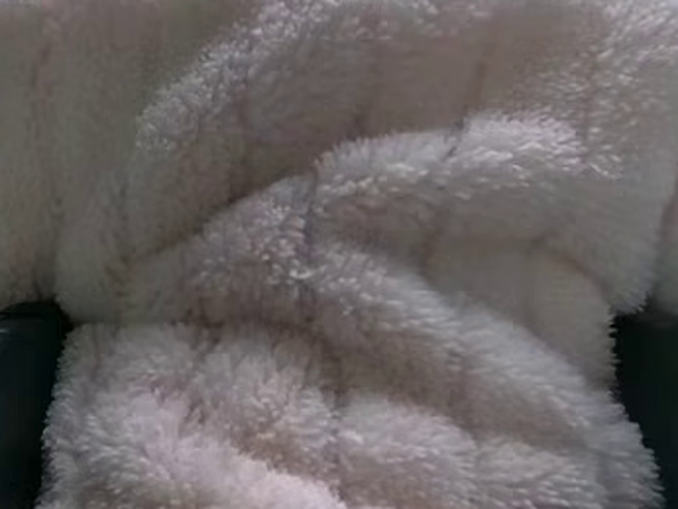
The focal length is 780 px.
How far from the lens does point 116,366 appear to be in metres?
0.078

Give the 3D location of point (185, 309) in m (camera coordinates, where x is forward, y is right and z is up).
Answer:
(0.079, -0.016, -0.006)

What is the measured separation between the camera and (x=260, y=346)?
7.5 cm

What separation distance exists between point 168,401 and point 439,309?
0.090 feet

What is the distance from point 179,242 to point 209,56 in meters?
0.020

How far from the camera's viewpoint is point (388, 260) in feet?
0.254

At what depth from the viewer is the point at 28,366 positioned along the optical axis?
77 mm

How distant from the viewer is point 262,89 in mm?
78

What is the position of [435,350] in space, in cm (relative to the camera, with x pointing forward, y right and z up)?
(7.4, 0.9, -0.9)

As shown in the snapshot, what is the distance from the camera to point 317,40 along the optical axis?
8.0 cm

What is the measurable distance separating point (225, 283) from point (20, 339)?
0.022 metres

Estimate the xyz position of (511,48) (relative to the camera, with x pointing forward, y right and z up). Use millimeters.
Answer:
(85, 18, 22)

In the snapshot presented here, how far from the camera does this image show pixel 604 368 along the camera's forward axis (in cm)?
8.6

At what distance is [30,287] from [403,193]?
0.043 m

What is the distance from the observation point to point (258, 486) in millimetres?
64

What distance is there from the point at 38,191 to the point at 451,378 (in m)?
0.048

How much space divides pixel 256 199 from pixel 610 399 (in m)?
0.043

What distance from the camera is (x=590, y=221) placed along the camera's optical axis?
0.082 m
